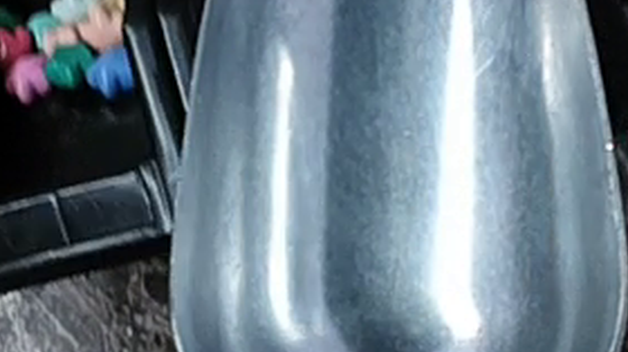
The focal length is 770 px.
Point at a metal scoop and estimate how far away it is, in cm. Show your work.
Pixel: (398, 258)
Edges: (173, 273), (624, 273)
Apparent span = 624 - 173 = 451 px
True span ≈ 5.8 cm
Depth = focal length · true span / apparent span = 770 · 5.8 / 451 = 9.9 cm
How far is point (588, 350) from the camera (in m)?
0.094
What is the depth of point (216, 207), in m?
0.101
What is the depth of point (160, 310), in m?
0.341
